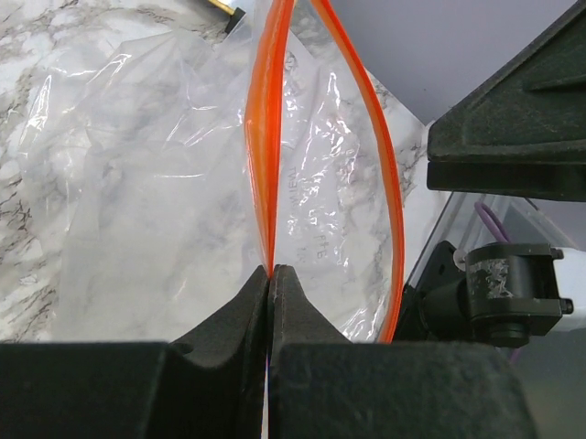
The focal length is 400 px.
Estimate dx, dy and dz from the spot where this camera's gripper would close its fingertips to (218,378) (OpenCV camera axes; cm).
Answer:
(0.0, -0.3, -10.6)

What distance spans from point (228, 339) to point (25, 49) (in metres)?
0.416

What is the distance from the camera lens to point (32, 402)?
3.0 cm

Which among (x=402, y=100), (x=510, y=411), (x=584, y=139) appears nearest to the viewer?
(x=510, y=411)

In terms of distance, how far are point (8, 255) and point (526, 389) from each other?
561mm

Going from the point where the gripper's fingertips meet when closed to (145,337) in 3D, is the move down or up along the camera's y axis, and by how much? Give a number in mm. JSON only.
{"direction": "down", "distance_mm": 76}

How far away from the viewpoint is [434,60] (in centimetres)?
57.7

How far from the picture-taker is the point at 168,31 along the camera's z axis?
44.7 centimetres

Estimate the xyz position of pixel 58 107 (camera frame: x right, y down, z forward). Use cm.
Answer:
(-21.4, -10.2, 36.0)

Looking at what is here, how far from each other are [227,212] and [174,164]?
7.0 cm

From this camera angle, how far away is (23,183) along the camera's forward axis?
12.71 inches

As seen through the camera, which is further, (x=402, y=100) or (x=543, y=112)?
(x=402, y=100)

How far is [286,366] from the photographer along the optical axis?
1.30 inches

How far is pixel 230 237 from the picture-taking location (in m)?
0.385

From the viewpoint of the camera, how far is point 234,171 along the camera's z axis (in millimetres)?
416

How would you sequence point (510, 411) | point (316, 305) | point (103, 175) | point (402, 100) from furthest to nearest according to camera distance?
point (402, 100) → point (316, 305) → point (103, 175) → point (510, 411)

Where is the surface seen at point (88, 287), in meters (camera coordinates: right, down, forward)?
(-0.164, 0.055, 0.315)

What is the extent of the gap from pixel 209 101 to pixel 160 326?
0.245 m

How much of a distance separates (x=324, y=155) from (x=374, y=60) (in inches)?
9.44

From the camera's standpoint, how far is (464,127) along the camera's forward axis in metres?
0.134

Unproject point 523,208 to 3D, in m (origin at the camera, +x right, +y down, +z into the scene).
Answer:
(0.360, -0.017, 0.617)

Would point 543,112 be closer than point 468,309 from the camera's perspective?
Yes

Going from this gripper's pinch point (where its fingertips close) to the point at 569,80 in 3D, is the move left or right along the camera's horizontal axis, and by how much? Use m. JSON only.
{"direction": "right", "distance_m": 0.093}

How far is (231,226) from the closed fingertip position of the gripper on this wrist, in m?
0.247

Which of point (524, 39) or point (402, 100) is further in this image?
point (402, 100)

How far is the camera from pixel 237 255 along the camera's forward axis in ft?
1.251

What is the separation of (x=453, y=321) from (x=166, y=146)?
33.7 cm
